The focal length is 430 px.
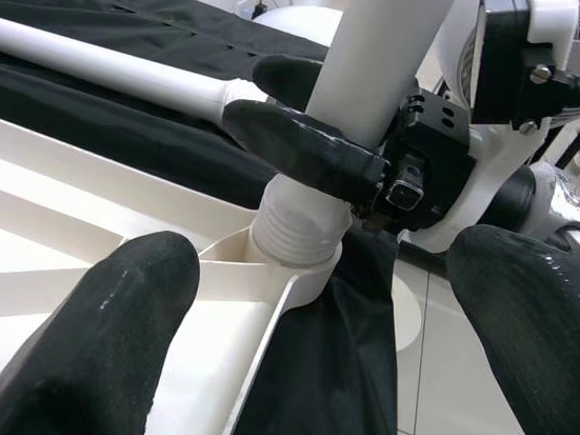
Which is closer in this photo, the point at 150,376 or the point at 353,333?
the point at 150,376

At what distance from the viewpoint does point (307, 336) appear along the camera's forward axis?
0.268 meters

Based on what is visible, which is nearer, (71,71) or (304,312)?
(304,312)

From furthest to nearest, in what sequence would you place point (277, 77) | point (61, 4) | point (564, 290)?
point (61, 4)
point (277, 77)
point (564, 290)

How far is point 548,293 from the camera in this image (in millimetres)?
69

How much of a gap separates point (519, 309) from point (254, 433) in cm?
17.5

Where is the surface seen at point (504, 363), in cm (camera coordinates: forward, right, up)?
(7.8, 4.0, -2.7)

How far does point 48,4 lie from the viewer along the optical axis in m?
0.542

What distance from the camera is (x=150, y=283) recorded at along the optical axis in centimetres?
7.4

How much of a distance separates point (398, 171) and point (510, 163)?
0.140ft

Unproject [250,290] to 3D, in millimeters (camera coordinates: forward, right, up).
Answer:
(238, -22, -41)

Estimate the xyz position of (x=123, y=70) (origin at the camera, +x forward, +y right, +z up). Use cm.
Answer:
(38.0, -14.8, 13.2)

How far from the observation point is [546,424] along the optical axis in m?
0.067

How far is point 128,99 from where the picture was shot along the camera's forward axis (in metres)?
0.392

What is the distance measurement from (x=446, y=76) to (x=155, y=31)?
0.478 metres

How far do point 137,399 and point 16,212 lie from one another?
0.231 metres

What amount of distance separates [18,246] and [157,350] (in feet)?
0.710

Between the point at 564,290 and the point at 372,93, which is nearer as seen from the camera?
the point at 564,290

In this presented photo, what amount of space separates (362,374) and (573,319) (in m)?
0.208

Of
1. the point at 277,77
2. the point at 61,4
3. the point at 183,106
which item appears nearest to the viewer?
the point at 277,77

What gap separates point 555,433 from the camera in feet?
0.214

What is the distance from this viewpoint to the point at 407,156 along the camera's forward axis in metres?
0.179

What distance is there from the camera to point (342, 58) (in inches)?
6.61
